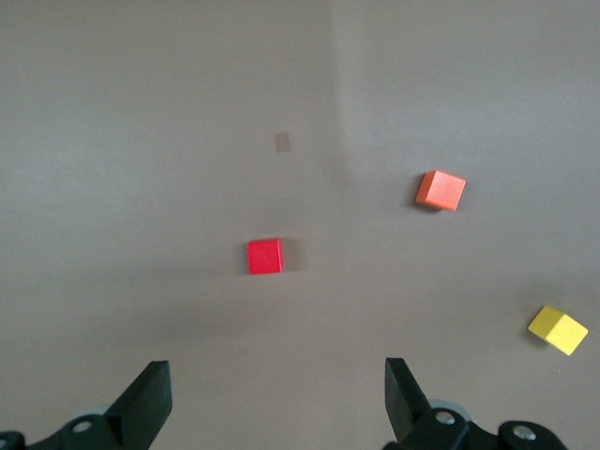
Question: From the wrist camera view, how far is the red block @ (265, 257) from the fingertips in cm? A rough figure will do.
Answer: 39 centimetres

